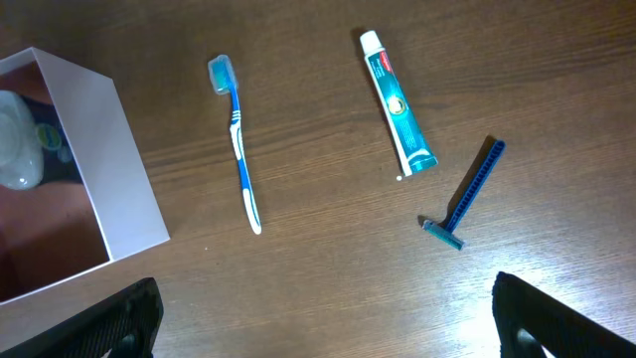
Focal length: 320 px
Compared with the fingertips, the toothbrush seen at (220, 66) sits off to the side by 0.10 m left.
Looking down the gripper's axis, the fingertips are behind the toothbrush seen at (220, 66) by 0.28 m.
